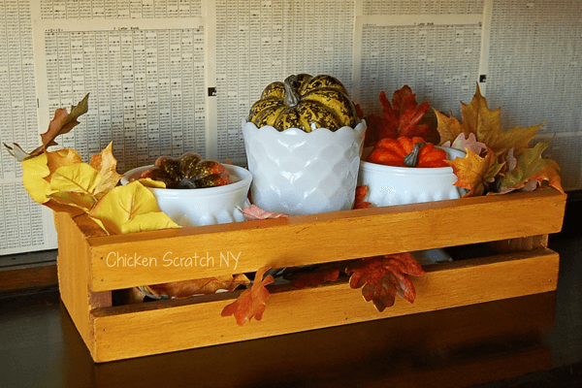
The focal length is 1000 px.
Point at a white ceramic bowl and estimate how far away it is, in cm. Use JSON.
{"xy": [203, 200], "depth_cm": 108.3}
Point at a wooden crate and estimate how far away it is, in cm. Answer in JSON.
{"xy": [296, 247], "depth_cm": 107.8}
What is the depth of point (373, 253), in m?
1.117
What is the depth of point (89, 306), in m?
1.052
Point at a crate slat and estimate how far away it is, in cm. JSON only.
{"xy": [318, 240], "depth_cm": 108.6}
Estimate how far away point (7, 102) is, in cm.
117.9
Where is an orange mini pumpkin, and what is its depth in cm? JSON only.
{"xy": [407, 153], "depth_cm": 123.1}
